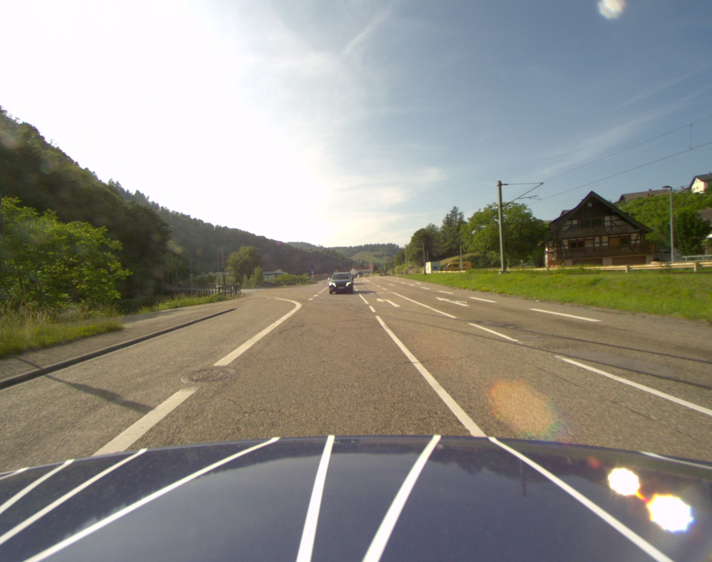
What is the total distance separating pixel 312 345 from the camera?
7352 millimetres

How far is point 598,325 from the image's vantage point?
9382mm

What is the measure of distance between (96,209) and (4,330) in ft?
293

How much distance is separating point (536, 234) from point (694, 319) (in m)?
49.0

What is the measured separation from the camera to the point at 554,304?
45.6ft

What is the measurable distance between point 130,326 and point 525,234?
181 feet

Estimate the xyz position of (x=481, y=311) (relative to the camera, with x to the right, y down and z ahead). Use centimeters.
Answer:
(488, 121, 1279)

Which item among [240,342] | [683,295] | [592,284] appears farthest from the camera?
[592,284]

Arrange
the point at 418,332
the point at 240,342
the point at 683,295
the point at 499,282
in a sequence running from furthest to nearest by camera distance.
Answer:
the point at 499,282 → the point at 683,295 → the point at 418,332 → the point at 240,342

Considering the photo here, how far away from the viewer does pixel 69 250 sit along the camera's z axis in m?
14.9

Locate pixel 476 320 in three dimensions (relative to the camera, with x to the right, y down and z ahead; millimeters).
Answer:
(3877, 1307, 10589)

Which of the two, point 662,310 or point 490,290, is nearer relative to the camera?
point 662,310

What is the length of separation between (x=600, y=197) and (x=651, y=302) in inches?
1426

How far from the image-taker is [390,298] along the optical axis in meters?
18.8

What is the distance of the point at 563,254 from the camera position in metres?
39.8

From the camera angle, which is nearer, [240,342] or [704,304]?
[240,342]

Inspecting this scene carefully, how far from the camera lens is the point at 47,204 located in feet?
195

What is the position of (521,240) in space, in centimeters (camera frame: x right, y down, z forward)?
(2605, -637, 5229)

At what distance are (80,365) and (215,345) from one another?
262 centimetres

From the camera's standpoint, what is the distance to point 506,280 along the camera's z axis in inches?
870

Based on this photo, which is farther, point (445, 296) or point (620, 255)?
point (620, 255)

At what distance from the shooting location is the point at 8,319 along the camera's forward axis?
269 inches

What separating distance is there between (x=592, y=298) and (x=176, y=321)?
16.4 meters
